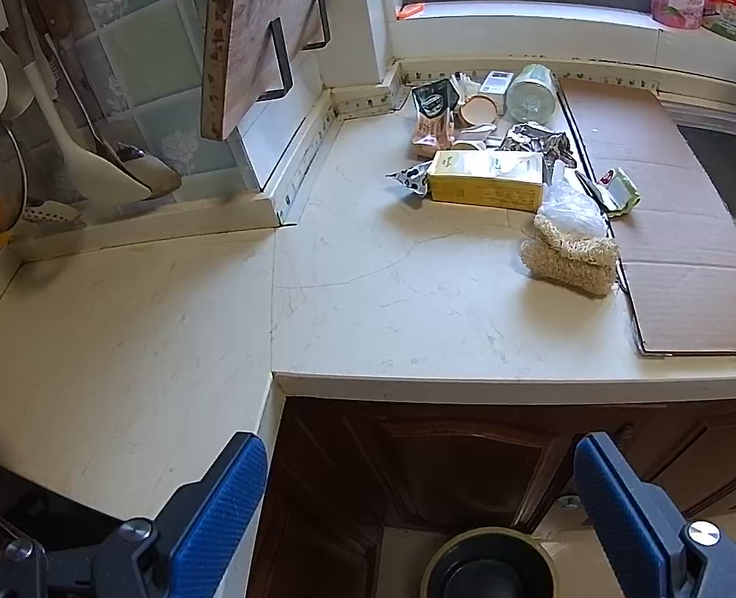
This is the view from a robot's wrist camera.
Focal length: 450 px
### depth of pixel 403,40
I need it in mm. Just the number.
647

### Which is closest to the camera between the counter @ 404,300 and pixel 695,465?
counter @ 404,300

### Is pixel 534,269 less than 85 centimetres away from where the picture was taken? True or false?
true

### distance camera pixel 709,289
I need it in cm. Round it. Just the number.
33

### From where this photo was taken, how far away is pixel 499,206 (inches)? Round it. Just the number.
18

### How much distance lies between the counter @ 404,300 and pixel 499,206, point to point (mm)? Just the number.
151

